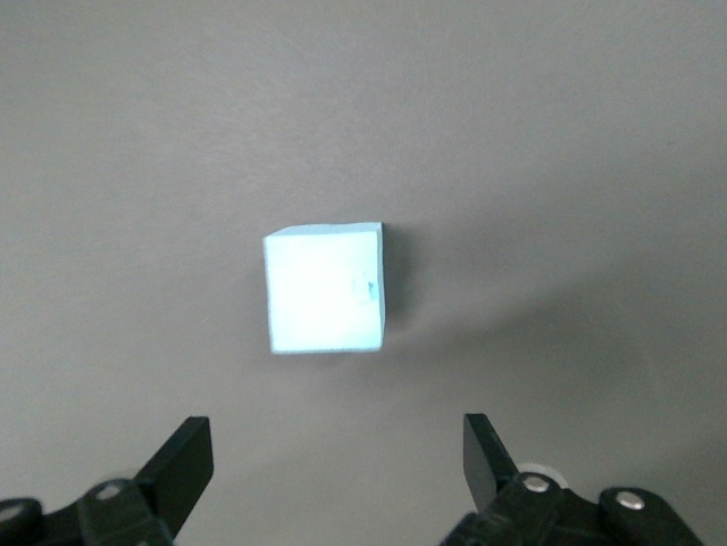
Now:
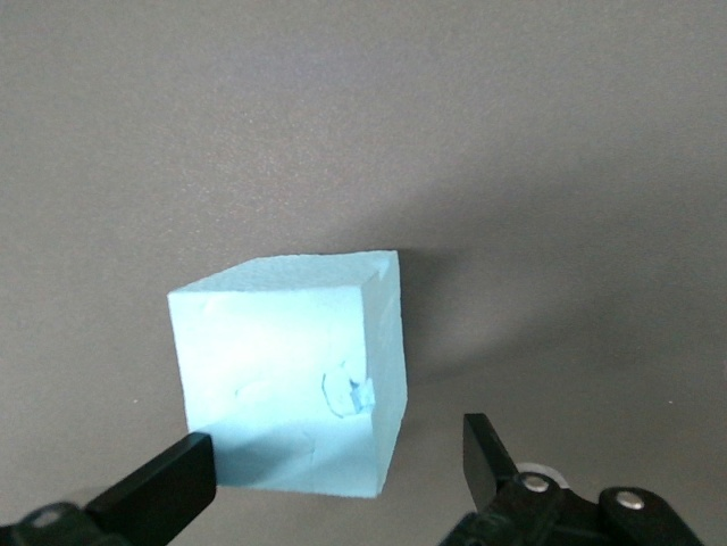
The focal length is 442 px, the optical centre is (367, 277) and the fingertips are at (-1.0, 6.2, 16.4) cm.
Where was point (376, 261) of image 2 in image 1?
[373, 225]
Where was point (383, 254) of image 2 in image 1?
[375, 223]
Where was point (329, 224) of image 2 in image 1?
[338, 205]
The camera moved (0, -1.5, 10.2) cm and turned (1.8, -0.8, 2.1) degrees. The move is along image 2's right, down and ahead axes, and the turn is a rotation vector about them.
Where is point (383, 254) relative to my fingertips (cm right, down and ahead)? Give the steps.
In image 1: (375, 223)
Lens distortion: small, but the shift is too small to rely on once the turn is undone
Depth ≈ 16.4 cm
Right of the camera = (x - centre x) · depth / focal length = (383 - 367) · 16.4 / 442 = 0.6 cm
Down from the camera = (y - centre y) · depth / focal length = (254 - 277) · 16.4 / 442 = -0.9 cm
Offset = (right, down, depth) - fingertips = (0.6, -0.9, 16.4) - (-1.0, 6.2, 16.4) = (1.6, -7.1, 0.0) cm
Would the fingertips close on that exact spot? no
